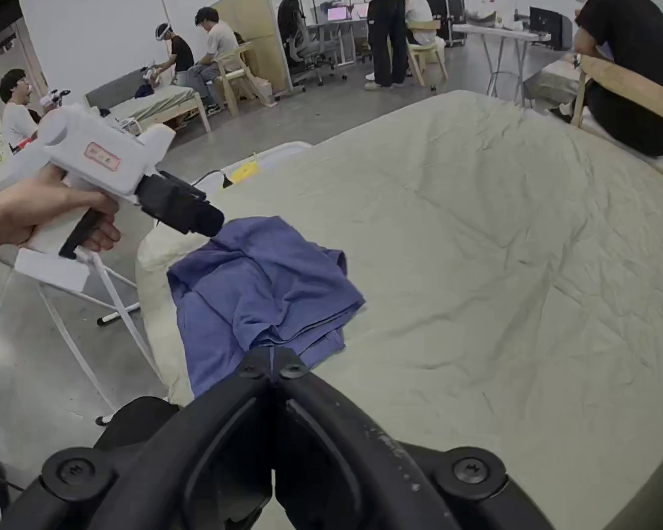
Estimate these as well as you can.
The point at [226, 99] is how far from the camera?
Approximately 8.0 ft.
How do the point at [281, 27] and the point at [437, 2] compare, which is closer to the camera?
The point at [281, 27].
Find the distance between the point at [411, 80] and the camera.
Approximately 8.9 ft.
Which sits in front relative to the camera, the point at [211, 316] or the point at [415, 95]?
The point at [211, 316].
